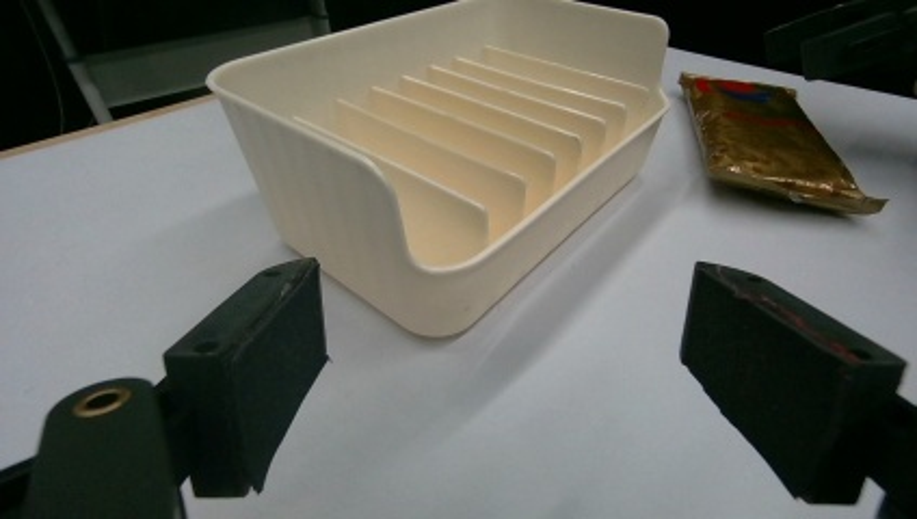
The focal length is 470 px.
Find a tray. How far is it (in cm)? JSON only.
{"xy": [325, 184], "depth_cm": 18.5}
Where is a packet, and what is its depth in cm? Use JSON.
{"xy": [768, 141], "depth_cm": 31.4}
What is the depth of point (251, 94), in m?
0.23
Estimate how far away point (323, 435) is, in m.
0.18
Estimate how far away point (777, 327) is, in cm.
7.3
